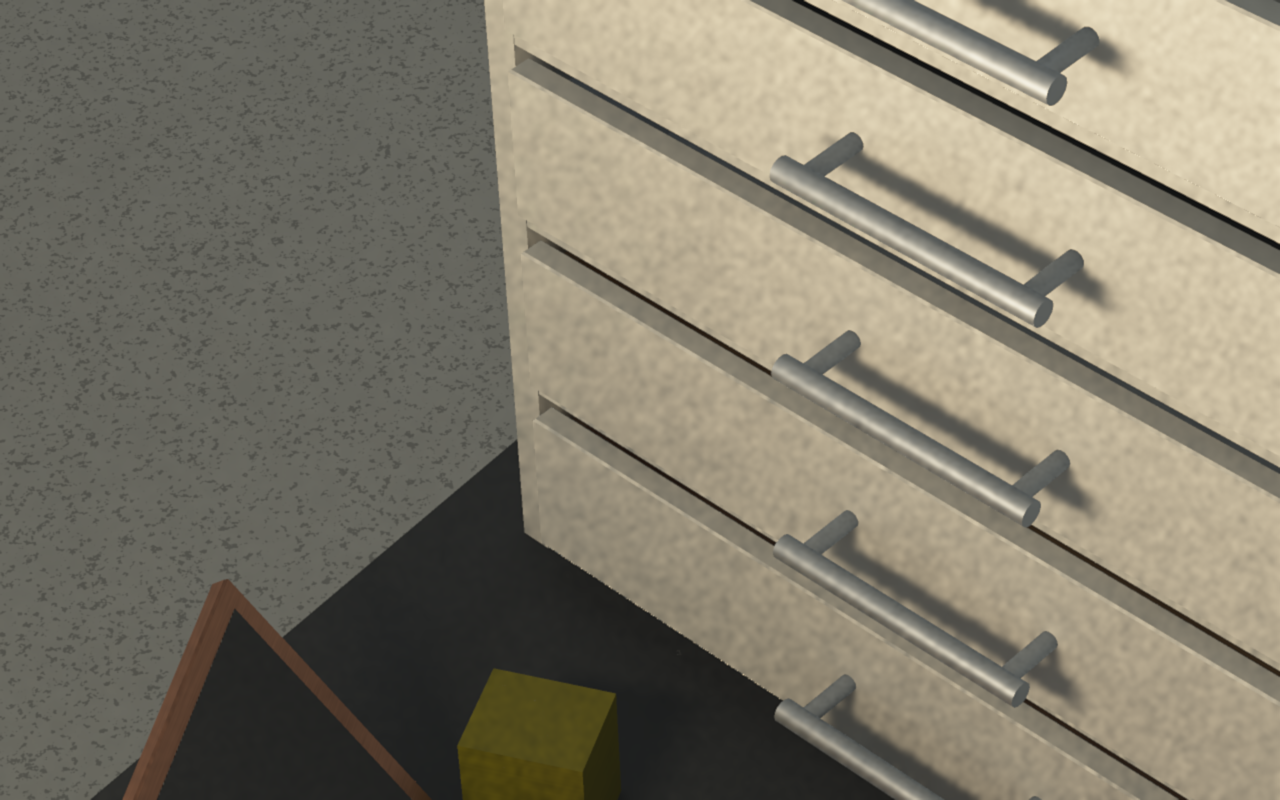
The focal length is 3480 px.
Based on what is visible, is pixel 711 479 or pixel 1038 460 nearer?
pixel 1038 460

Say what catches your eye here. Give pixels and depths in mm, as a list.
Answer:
- block (540, 742): 1425 mm

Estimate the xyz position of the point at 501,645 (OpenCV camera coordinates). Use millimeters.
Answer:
(-62, 109, 1551)

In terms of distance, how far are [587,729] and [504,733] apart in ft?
0.112

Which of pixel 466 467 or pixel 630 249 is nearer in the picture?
pixel 630 249

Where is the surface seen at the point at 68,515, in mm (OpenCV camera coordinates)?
(-475, 96, 2892)

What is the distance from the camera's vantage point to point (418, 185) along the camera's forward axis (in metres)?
3.205

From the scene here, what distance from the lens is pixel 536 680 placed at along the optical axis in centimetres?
145.1

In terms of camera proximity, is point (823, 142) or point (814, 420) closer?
point (823, 142)

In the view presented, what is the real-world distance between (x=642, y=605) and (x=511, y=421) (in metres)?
1.428

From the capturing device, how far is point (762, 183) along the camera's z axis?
1.456 meters

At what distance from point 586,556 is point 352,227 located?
1.644 m

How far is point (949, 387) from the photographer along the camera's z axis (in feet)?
4.256

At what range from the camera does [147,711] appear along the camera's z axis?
2.723 metres

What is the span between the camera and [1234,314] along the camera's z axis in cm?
116.5

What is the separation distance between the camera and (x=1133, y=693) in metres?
1.314

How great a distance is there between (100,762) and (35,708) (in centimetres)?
8.2

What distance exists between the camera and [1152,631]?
128.6cm
